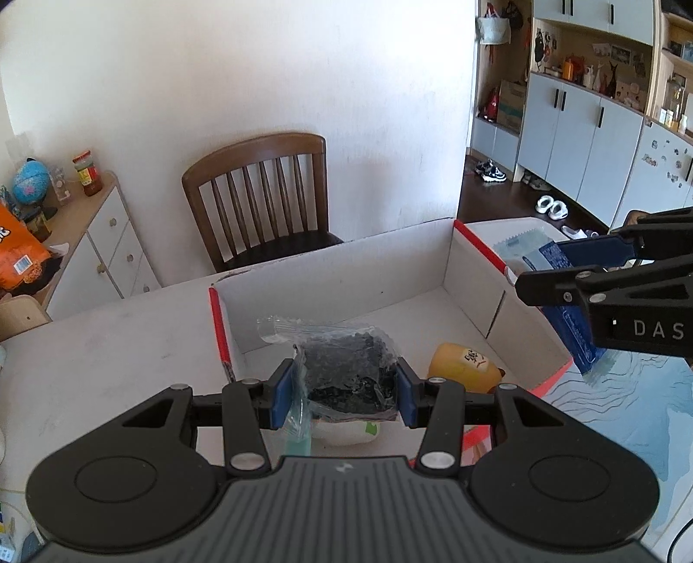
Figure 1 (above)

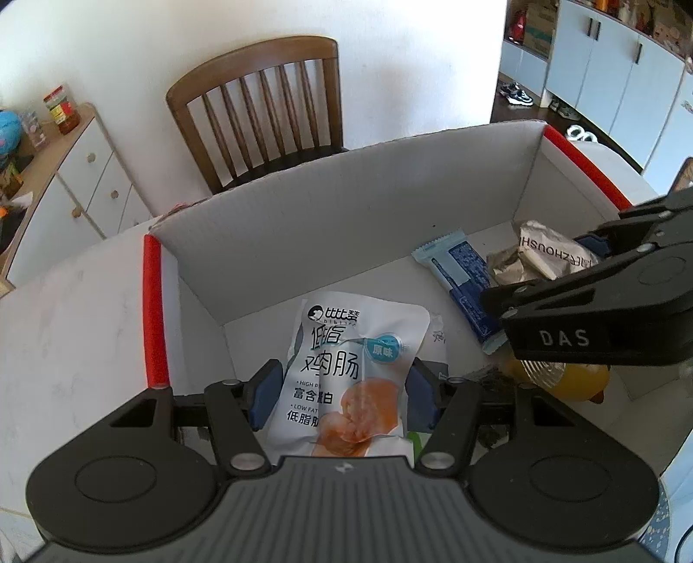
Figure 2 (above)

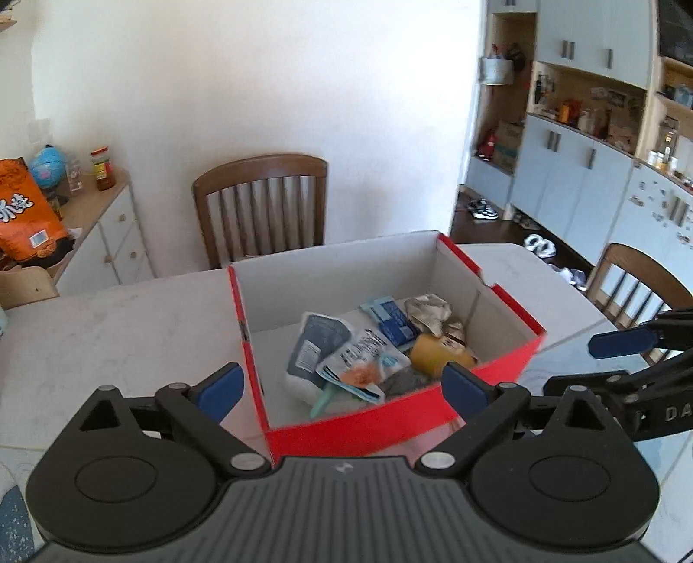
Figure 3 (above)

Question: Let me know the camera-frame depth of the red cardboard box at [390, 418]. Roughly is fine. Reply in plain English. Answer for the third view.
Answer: The scene depth at the red cardboard box at [390, 418] is 0.24 m.

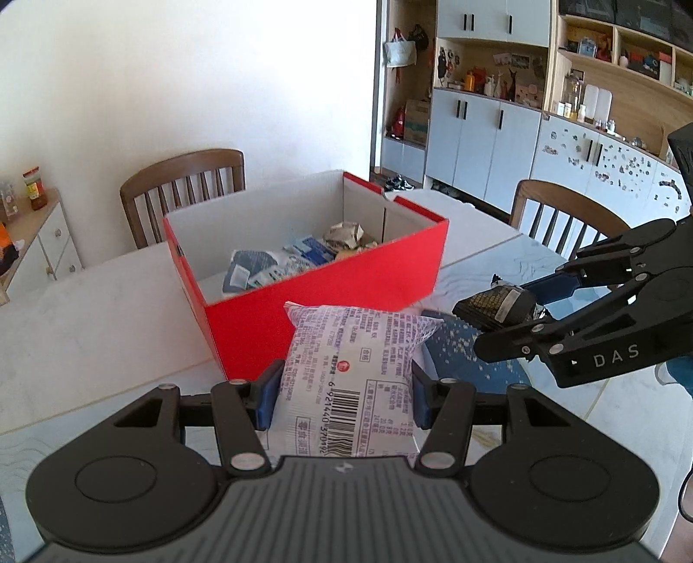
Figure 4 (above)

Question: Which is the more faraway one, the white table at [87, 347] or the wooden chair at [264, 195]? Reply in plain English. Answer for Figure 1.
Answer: Comparing how far the white table at [87, 347] and the wooden chair at [264, 195] are from the camera, the farther is the wooden chair.

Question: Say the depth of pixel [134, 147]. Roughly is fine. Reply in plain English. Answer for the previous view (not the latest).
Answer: In camera coordinates, pixel [134, 147] has a depth of 0.83 m.

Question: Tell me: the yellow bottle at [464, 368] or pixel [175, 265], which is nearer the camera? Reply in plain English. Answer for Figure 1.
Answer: Weighing the yellow bottle at [464, 368] against pixel [175, 265] for camera distance, the nearer is the yellow bottle at [464, 368].

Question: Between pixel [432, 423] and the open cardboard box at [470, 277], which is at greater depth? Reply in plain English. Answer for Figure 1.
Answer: As for pixel [432, 423] and the open cardboard box at [470, 277], the farther away is the open cardboard box at [470, 277].

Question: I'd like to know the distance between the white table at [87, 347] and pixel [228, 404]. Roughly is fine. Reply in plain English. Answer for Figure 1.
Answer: In the real scene, the white table at [87, 347] and pixel [228, 404] are separated by 0.46 m, point to point.

